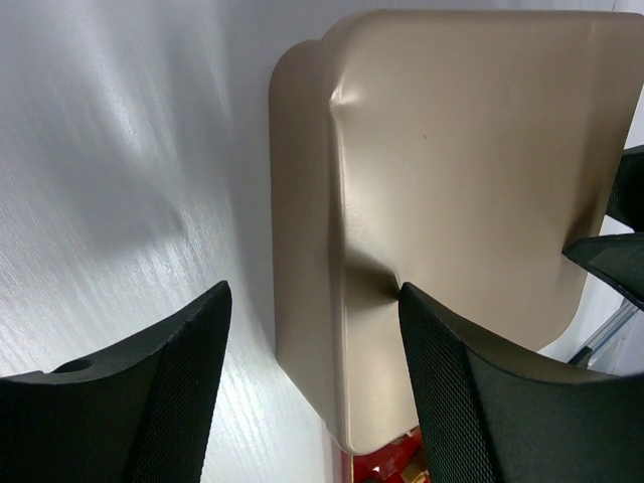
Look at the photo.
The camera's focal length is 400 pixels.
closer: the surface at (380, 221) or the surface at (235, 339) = surface at (380, 221)
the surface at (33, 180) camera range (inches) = 5.0
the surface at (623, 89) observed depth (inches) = 7.1
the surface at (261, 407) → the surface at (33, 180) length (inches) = 6.8
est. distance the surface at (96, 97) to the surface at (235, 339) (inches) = 5.0
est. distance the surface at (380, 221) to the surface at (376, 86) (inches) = 1.7
